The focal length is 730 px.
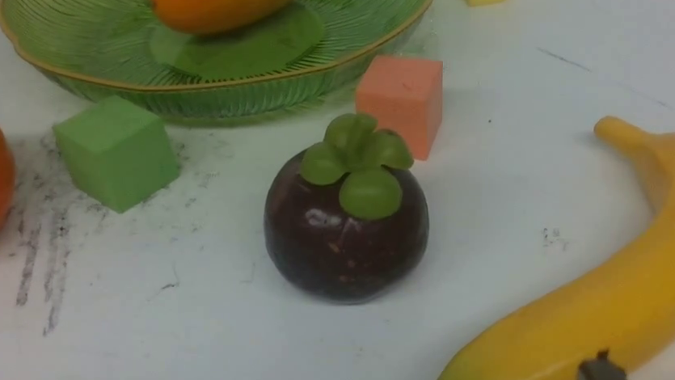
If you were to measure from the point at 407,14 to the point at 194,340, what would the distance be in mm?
234

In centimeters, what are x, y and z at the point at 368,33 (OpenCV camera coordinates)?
(1.9, -9.4, 44.7)

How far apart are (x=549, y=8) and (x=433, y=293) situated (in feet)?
0.845

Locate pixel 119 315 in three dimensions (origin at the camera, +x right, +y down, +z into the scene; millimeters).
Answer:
(-86, 50, 296)

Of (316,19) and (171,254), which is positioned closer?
(171,254)

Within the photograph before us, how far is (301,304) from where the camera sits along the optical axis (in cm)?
29.2

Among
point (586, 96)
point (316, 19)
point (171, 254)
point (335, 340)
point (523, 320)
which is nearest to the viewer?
point (523, 320)

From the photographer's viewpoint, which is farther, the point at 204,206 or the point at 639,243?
the point at 204,206

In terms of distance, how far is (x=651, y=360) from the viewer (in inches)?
10.07

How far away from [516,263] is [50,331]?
18.7 cm

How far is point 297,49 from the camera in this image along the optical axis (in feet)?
1.469

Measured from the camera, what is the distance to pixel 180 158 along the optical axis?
374mm

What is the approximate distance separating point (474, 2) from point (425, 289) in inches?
9.93

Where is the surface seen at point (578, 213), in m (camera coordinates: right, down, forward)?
(0.107, 0.010, 0.319)

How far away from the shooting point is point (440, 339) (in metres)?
0.272

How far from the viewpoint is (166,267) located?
0.315 m

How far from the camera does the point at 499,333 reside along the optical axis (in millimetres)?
236

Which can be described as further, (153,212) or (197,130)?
(197,130)

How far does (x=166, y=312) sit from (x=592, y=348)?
16.4cm

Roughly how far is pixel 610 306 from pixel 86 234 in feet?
0.739

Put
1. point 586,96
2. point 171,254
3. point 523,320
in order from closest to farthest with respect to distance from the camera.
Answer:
point 523,320
point 171,254
point 586,96

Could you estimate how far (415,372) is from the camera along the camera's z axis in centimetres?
26.2

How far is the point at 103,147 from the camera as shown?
32.6 centimetres
